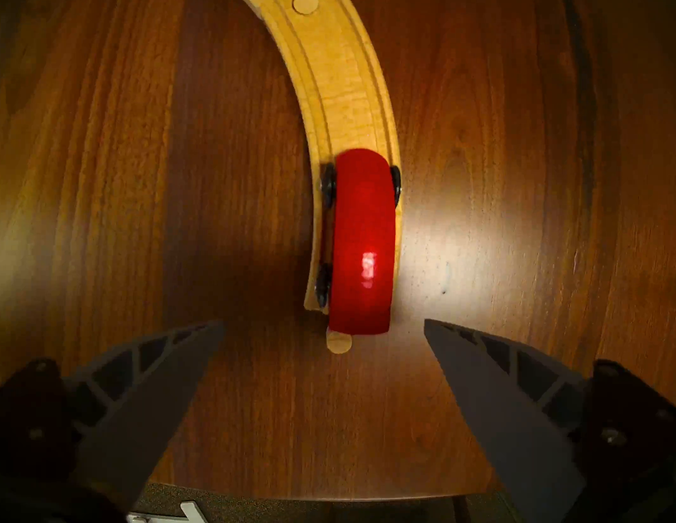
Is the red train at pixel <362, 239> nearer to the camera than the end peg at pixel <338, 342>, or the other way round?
red train
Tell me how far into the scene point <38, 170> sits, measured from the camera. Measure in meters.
0.134
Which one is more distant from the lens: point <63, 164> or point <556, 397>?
point <63, 164>
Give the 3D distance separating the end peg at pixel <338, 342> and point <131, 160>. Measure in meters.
0.136
